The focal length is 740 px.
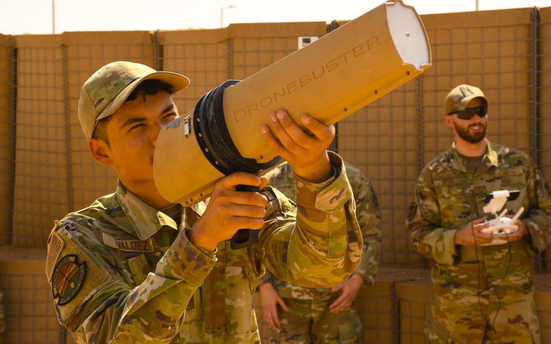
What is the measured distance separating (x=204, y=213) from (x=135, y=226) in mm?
436

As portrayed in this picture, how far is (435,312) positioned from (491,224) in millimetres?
799

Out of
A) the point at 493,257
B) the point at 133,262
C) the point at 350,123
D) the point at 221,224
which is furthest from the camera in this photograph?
the point at 350,123

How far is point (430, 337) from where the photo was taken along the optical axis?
4.95 metres

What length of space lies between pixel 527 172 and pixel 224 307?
3.22 meters

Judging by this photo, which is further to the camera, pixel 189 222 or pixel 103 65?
pixel 103 65

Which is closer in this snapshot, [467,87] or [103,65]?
[467,87]

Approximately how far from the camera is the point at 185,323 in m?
2.22

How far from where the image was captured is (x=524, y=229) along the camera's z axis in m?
4.66

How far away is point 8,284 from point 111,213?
4.04 m

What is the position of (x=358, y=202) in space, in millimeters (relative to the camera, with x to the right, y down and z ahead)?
(557, 205, 4969)

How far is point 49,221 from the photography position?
20.6 ft

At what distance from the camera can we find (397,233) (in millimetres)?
5719

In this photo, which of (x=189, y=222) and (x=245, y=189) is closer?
(x=245, y=189)

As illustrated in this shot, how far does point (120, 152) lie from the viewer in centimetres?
226

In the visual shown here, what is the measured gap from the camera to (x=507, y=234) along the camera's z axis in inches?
182

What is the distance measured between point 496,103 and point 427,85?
0.52m

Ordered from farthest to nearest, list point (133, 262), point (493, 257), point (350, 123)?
point (350, 123) > point (493, 257) > point (133, 262)

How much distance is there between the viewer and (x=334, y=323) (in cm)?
494

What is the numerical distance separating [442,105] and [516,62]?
0.62 m

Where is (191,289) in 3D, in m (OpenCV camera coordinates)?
(-0.21, 0.30, 1.88)

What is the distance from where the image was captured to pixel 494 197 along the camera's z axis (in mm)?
4527

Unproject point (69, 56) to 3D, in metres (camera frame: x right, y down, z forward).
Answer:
(-1.73, -0.98, 6.25)
